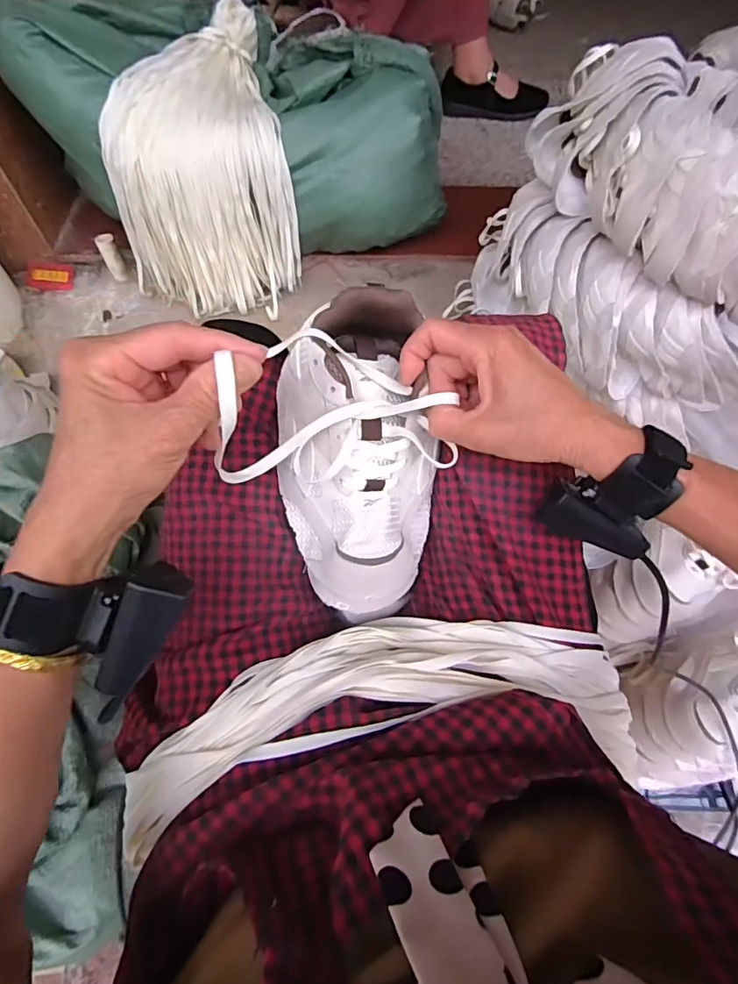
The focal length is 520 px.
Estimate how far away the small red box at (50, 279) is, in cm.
97.6
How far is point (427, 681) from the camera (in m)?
0.320
